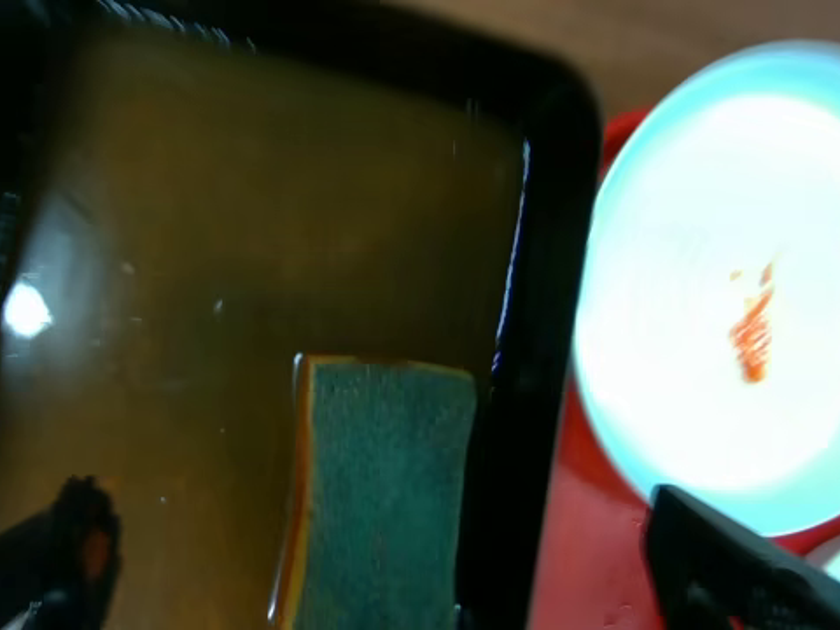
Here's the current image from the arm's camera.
Quick one: lateral offset from the jaws to the plate at (758, 343), in cm? Round it.
right by 16 centimeters
Follow the gripper's pointing line: does it get within 1.6 centimeters of the green sponge at (385, 422)? Answer yes or no.
no
What is the forward (approach-axis) distance from the jaw tips to the green sponge at (385, 422), in cm? Round it.
8 centimeters
Tell me how much farther the gripper must advance to line up with the plate at (758, 343). [cm] Round it.
14 centimeters
